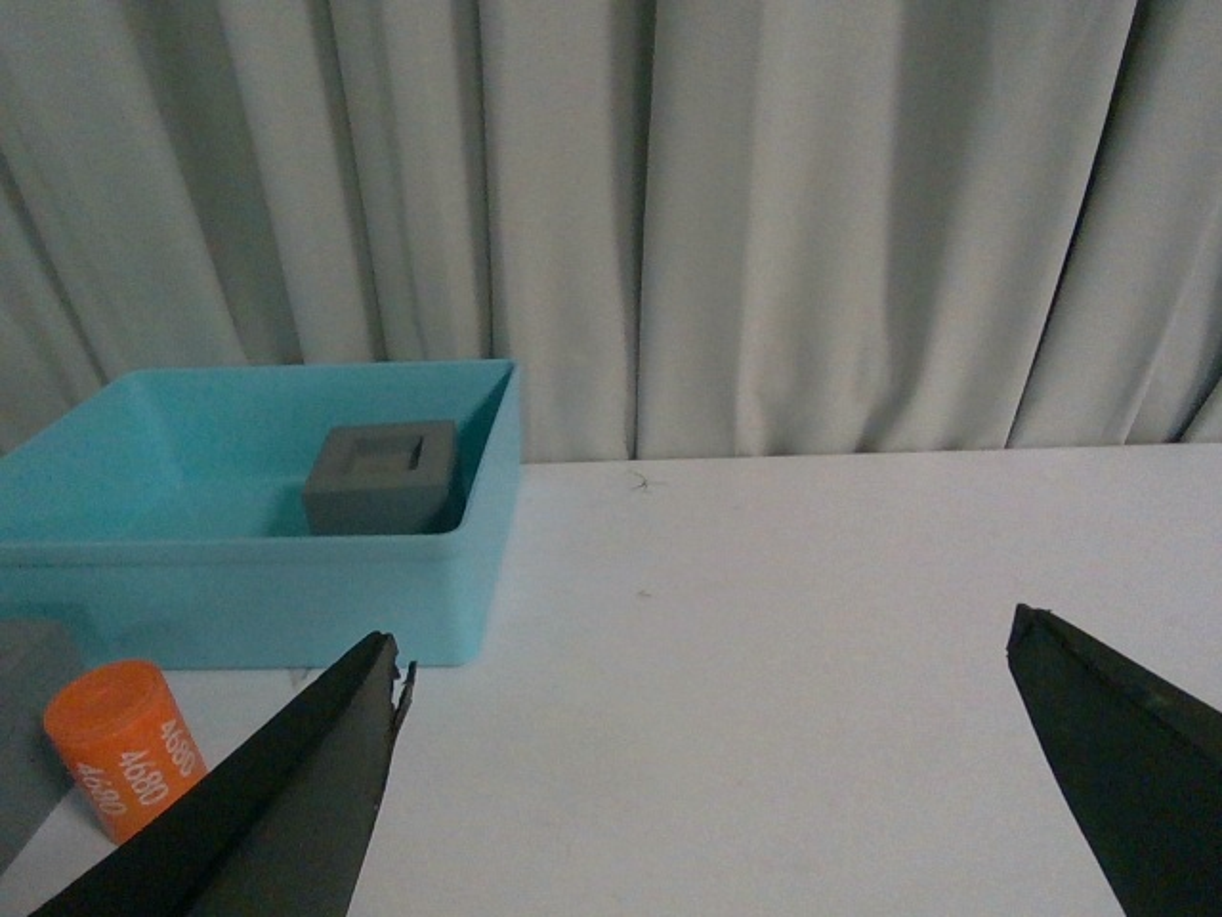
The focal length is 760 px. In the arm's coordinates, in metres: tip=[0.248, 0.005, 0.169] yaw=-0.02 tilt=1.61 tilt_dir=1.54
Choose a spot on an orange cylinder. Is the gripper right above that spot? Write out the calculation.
Orange cylinder: pixel (117, 726)
Where the gripper would land: below the image
Gap right in the image: about -0.230 m
Gap up in the image: about 0.160 m
Image right, in the arm's axes = (cos(yaw), sin(yaw)) = (cos(-0.02), sin(-0.02)) = (1.000, -0.020)
Image up, in the arm's axes = (-sin(yaw), cos(yaw)) = (0.020, 1.000)
Move = gap right * image right + gap up * image up = -0.230 * (1.000, -0.020) + 0.160 * (0.020, 1.000) = (-0.227, 0.165) m
New position = tip + move = (0.248, 0.005) + (-0.227, 0.165) = (0.021, 0.170) m
Length of the move = sqrt((-0.227)^2 + 0.165^2) = 0.281 m
Lined up (within 0.02 m)? 0.281 >= 0.02, so no
